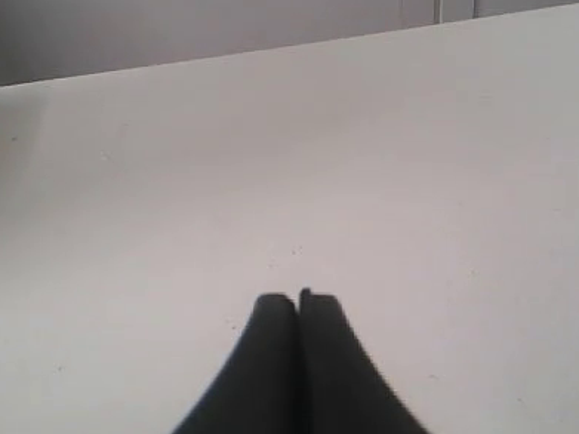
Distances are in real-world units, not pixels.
Operator: Give an estimate of the distance between the point at (367, 157) and the point at (499, 153). Tell me briefly.
Robot: About 4 in.
Operator: Report the point-to-point distance between the point at (91, 3) and the point at (123, 393). Tell me briefly.
Robot: About 31 in apart.
Operator: Of the point at (123, 393) and the point at (442, 126), which is a longer way from the camera? Answer in a sentence.
Robot: The point at (442, 126) is the farther one.
Operator: What is the true 3D distance from the point at (442, 126) to the point at (61, 62)? Tell me briefly.
Robot: Best guess: 29 in.
Operator: Is the point at (221, 37) nearer the camera than the point at (499, 153) is? Write 1 for yes and 0 for no.
Robot: 0
Operator: How far is the point at (91, 3) from where the picture was taken? Tell me briefly.
Robot: 42 in from the camera.
Operator: Can you tell how far the point at (61, 62) is from the camera? Tell me briefly.
Robot: 45 in.
